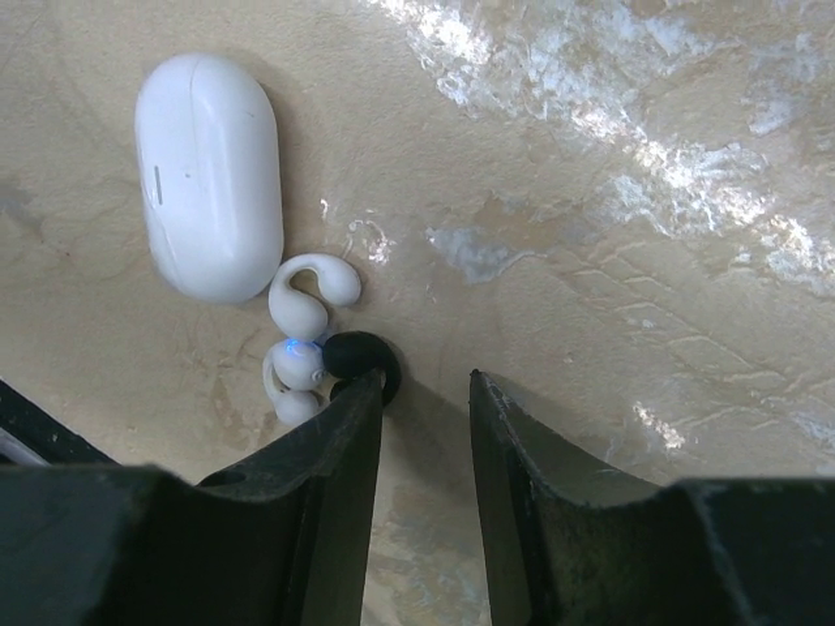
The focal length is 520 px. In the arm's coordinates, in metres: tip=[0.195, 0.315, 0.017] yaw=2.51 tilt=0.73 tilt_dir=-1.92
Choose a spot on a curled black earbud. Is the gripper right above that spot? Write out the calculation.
Curled black earbud: at (355, 352)
Where the gripper would land: (428, 376)
Gap right in the picture: about -0.020 m
Gap up in the picture: about 0.008 m
Picture right, in the arm's axes = (cos(yaw), sin(yaw)) = (cos(2.51), sin(2.51)) = (-0.807, 0.590)
Picture up, in the arm's axes = (-sin(yaw), cos(yaw)) = (-0.590, -0.807)
Move = gap right * picture right + gap up * picture up = -0.020 * (-0.807, 0.590) + 0.008 * (-0.590, -0.807) = (0.011, -0.018) m
Target = tip + move = (0.195, 0.315) + (0.011, -0.018) = (0.206, 0.297) m
Length of the move = sqrt(0.011^2 + (-0.018)^2) = 0.021 m
Lined up (within 0.02 m)? 0.021 >= 0.02, so no
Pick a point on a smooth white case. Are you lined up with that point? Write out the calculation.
Smooth white case: at (206, 137)
Where the gripper would land: (428, 376)
Gap right in the picture: about -0.051 m
Gap up in the picture: about 0.067 m
Picture right, in the arm's axes = (cos(yaw), sin(yaw)) = (cos(2.51), sin(2.51)) = (-0.807, 0.590)
Picture up, in the arm's axes = (-sin(yaw), cos(yaw)) = (-0.590, -0.807)
Move = gap right * picture right + gap up * picture up = -0.051 * (-0.807, 0.590) + 0.067 * (-0.590, -0.807) = (0.002, -0.084) m
Target = tip + move = (0.195, 0.315) + (0.002, -0.084) = (0.197, 0.231) m
Length of the move = sqrt(0.002^2 + (-0.084)^2) = 0.084 m
Lined up (within 0.02 m)? 0.084 >= 0.02, so no
